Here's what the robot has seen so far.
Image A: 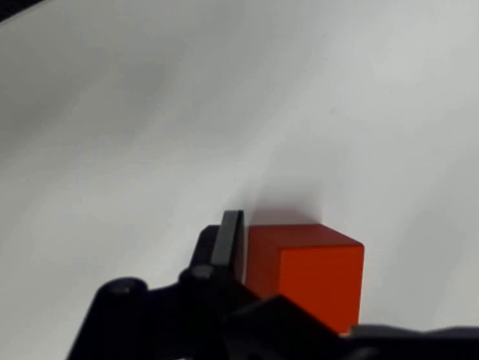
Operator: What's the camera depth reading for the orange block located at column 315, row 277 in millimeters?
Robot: about 244 millimetres
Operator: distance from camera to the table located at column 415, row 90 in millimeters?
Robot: about 298 millimetres
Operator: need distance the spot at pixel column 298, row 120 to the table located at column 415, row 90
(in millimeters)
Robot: about 85 millimetres
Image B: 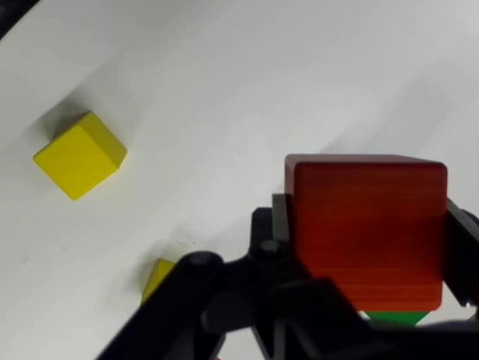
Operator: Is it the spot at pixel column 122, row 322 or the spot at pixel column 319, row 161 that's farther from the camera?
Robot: the spot at pixel column 122, row 322
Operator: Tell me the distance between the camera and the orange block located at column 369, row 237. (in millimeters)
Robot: about 154 millimetres
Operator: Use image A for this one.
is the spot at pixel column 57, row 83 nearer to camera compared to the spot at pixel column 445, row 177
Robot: yes
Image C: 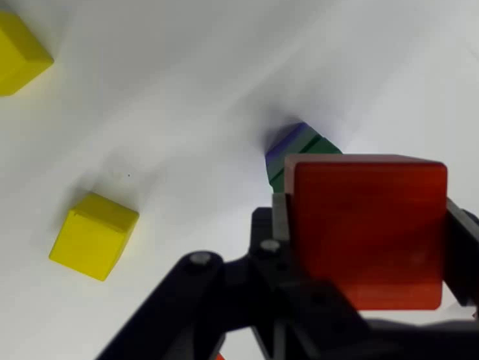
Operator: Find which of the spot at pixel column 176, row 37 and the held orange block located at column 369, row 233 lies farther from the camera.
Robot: the spot at pixel column 176, row 37
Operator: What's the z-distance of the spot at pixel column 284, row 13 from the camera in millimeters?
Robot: about 392 millimetres
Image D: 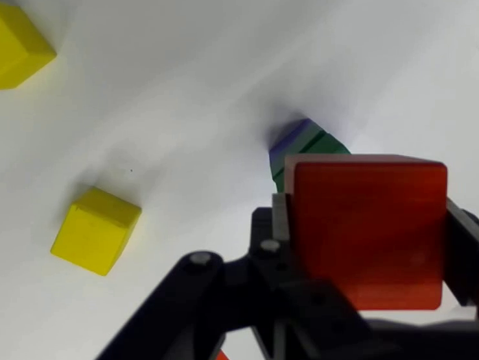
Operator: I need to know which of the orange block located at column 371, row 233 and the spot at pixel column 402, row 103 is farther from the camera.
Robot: the spot at pixel column 402, row 103
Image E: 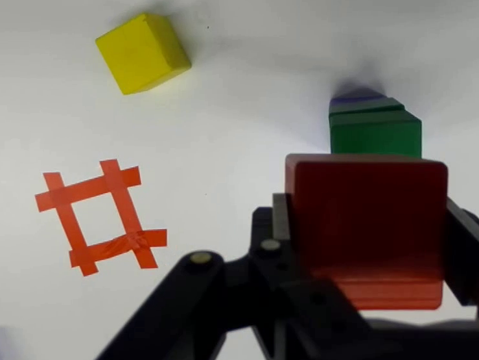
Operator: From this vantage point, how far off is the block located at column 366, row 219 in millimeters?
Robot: about 151 millimetres
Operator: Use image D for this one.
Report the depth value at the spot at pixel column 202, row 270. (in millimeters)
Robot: about 117 millimetres
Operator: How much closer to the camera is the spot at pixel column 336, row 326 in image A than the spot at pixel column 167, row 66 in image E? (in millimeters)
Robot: 114 millimetres
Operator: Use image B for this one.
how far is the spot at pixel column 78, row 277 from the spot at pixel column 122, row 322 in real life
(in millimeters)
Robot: about 66 millimetres
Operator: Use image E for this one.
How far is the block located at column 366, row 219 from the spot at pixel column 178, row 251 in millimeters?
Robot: about 338 millimetres
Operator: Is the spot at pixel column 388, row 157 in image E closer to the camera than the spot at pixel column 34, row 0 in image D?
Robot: yes
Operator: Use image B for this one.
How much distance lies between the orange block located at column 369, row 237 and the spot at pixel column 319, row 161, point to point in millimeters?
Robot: about 30 millimetres
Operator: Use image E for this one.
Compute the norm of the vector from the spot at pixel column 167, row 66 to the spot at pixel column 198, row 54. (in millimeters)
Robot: about 53 millimetres
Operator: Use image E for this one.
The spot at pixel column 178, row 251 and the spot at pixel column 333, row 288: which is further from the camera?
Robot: the spot at pixel column 178, row 251
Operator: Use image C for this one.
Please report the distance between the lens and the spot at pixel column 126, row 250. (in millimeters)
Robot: about 444 millimetres
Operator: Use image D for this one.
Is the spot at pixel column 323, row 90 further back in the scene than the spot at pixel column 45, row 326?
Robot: no
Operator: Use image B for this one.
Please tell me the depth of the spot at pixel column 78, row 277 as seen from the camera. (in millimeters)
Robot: about 484 millimetres
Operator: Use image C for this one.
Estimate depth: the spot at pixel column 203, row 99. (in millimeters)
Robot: about 410 millimetres
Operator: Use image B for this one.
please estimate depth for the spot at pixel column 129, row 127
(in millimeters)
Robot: about 438 millimetres
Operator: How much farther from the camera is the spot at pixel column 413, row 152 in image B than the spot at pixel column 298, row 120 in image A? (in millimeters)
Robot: 192 millimetres
